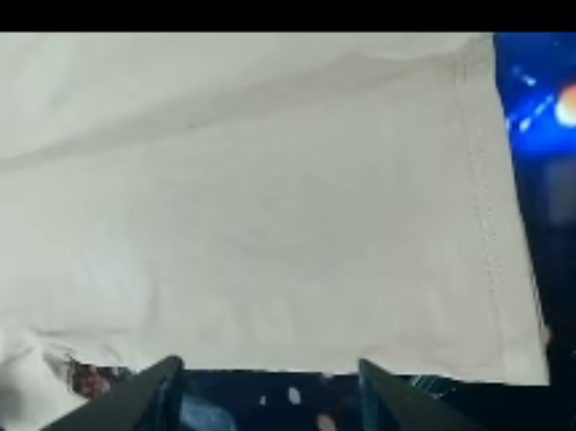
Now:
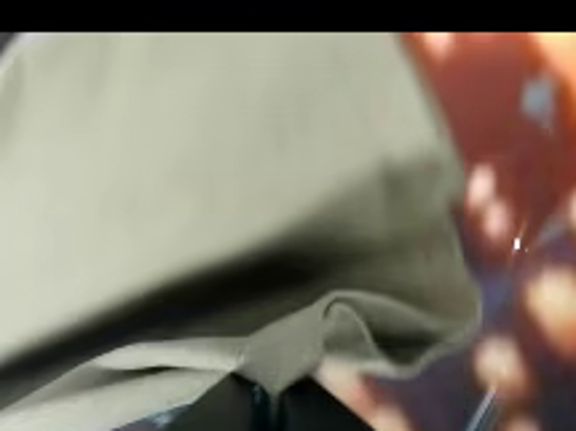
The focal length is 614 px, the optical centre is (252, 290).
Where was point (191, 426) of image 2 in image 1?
on the gripper
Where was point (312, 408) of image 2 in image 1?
on the gripper
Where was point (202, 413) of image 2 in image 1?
on the gripper
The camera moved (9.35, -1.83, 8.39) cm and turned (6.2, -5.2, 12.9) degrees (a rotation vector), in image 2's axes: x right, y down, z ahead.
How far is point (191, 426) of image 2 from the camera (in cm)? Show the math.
In image 1: it moves with the camera, so can't triangulate
Depth by eye ≈ 11.9 cm
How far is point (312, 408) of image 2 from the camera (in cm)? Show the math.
In image 1: it moves with the camera, so can't triangulate
Depth by eye ≈ 12.9 cm
